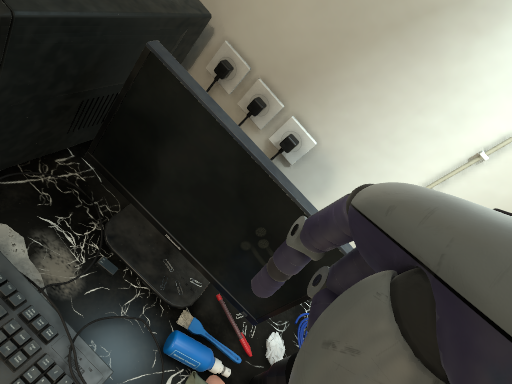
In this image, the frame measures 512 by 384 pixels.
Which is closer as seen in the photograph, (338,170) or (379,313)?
(379,313)

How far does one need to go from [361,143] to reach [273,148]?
0.205 m

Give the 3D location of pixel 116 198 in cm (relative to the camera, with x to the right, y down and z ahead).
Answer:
(-28.0, 1.3, 70.2)

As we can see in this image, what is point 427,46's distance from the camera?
61.8 centimetres

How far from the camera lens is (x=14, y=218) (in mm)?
564

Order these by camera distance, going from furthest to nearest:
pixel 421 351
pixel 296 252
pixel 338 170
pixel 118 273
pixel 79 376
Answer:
pixel 338 170
pixel 118 273
pixel 79 376
pixel 296 252
pixel 421 351

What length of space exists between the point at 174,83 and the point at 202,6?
0.817 ft

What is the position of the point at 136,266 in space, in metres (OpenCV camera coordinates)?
(-0.219, 0.136, 0.640)

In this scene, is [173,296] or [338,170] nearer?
[173,296]

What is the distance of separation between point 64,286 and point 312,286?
0.515 m

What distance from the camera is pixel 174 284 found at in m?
0.669

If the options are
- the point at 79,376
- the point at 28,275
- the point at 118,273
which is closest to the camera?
the point at 79,376

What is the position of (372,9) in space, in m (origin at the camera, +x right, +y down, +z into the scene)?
(0.210, -0.329, 0.629)

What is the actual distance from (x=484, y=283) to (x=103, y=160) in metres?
0.659

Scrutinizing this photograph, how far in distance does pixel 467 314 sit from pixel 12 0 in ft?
1.575

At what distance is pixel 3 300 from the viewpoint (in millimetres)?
480

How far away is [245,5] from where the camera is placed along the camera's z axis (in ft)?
2.368

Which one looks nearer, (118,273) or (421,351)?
(421,351)

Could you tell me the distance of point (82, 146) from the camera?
2.352ft

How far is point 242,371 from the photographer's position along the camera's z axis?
26.51 inches

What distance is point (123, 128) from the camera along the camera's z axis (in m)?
0.578

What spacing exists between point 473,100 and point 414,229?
0.662 meters

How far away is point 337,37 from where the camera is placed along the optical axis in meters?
0.673
